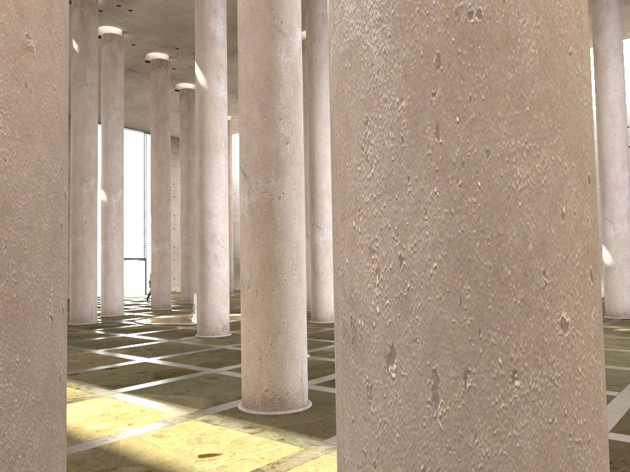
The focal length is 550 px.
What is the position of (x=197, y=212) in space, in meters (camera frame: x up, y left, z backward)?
(0.58, 2.88, -13.39)

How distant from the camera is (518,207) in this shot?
135 centimetres

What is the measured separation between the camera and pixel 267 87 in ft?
21.0

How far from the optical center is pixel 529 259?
134 cm

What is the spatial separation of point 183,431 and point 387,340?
187 inches

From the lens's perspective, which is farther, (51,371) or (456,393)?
(51,371)

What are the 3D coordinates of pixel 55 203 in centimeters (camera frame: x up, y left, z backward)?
(13, 106, -223)

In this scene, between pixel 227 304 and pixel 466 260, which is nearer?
pixel 466 260

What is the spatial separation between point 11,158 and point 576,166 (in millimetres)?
1920

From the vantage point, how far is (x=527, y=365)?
133 centimetres

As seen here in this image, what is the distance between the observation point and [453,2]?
1383 mm

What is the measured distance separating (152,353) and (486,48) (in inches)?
409

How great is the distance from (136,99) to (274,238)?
81.6ft

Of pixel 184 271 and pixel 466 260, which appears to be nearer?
pixel 466 260

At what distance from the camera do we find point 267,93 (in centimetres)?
639

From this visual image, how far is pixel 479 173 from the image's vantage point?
4.44 feet

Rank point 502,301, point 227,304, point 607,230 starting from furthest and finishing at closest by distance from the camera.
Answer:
point 607,230 > point 227,304 > point 502,301

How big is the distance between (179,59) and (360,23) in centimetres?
2339

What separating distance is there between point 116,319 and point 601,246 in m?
19.9

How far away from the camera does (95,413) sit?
20.8 feet

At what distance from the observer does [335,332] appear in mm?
1681

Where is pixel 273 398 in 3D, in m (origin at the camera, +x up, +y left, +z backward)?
(-1.85, 0.47, -6.20)

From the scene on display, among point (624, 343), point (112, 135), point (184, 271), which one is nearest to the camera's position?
point (624, 343)
